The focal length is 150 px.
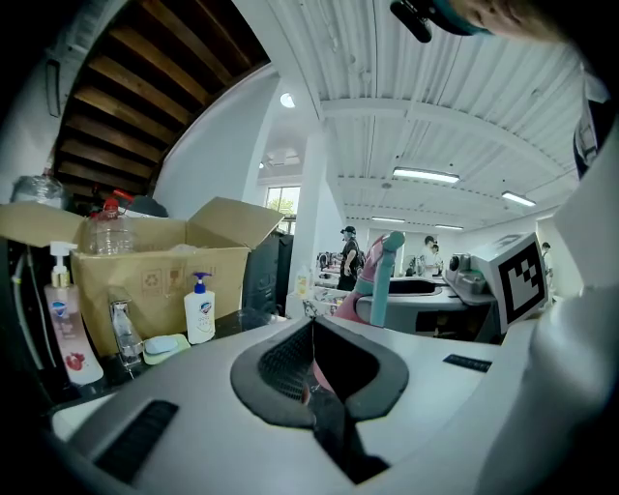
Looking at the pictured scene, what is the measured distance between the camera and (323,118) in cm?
139.7

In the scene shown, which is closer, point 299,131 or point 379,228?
point 299,131

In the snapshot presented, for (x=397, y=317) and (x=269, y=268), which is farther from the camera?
(x=269, y=268)

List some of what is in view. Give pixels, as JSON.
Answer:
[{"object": "bottle", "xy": [376, 285]}]

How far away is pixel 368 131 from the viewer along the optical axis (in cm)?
169.1

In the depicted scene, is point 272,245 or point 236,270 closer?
point 236,270

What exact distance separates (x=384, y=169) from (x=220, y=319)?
3327 millimetres

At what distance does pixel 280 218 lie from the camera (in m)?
0.68

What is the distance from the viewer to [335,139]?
194.9 cm

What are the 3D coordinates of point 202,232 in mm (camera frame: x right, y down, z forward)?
(-567, -74, 662)

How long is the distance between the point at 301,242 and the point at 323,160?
3.366 ft

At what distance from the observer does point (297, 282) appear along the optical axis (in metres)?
1.02

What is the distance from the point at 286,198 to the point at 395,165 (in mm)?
3165

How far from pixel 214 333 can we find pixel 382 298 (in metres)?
0.47

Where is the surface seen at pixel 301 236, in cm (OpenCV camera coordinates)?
(-10.3, -11.0, 156.3)

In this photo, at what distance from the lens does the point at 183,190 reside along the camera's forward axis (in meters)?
1.00

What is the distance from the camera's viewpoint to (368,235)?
4493 millimetres

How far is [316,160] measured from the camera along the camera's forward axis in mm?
1601
